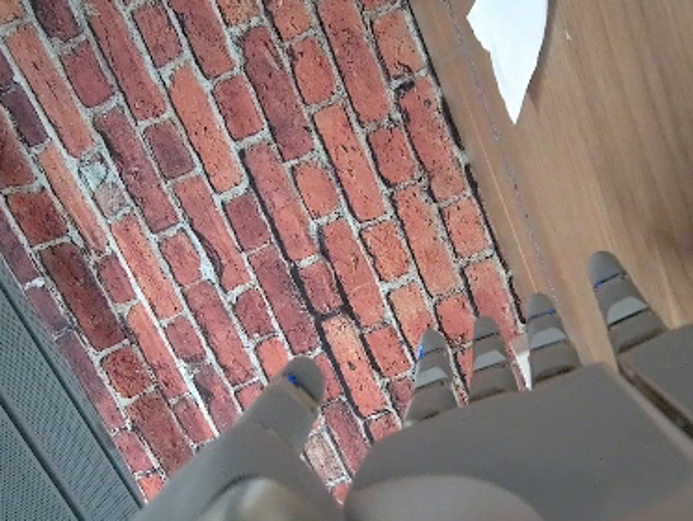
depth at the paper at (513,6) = 0.22 m
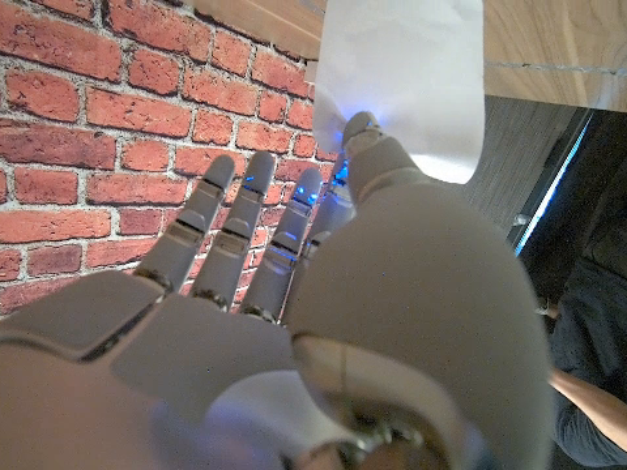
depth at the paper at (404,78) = 0.14 m
